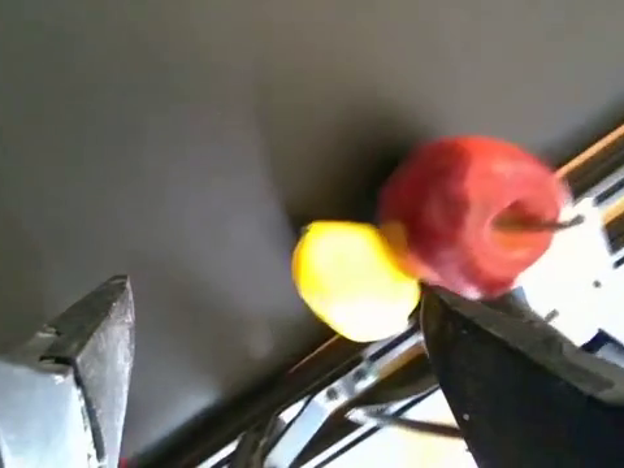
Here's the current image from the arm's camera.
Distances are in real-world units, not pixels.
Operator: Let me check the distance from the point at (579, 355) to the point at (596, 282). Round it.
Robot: About 25 cm.
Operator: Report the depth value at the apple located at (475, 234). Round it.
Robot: About 18 cm.
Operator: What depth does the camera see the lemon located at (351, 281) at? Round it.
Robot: About 20 cm.
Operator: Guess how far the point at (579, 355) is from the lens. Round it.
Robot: About 7 cm.
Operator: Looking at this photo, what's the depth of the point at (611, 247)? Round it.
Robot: About 28 cm.
